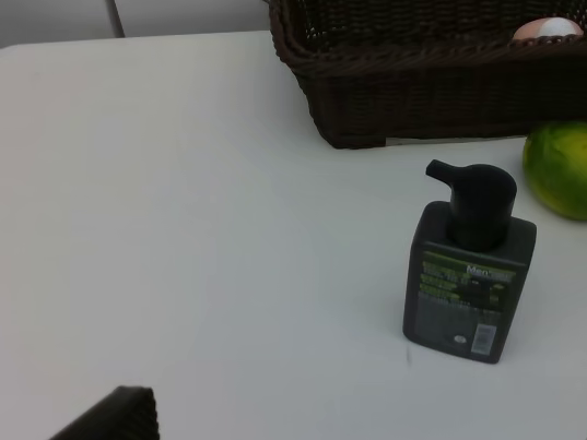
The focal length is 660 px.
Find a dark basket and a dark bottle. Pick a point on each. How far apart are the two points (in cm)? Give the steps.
Dark basket: pixel (395, 57), depth ≈ 45.7 cm
Dark bottle: pixel (472, 251), depth ≈ 34.7 cm
Gap in the image plane ≈ 13.6 cm
Depth gap = 45.7 - 34.7 = 11.0 cm
Distance = √(gap in the image plane² + depth gap²) = √(13.6² + 11.0²) = 17.5 cm
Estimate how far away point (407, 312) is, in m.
0.404
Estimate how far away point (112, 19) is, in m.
0.636
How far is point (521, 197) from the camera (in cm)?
50.7
